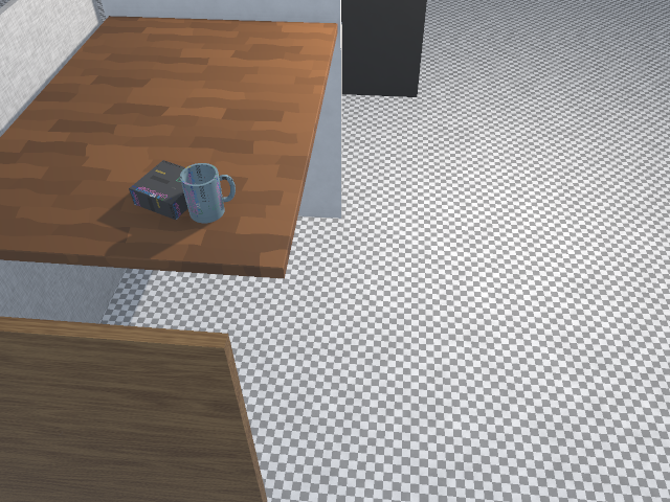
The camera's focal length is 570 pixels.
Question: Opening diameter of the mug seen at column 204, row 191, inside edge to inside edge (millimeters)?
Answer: 63 millimeters

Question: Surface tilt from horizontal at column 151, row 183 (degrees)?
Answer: 0 degrees

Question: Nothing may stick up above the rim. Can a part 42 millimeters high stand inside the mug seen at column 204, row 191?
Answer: yes

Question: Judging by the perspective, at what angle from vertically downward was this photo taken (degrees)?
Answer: 45 degrees

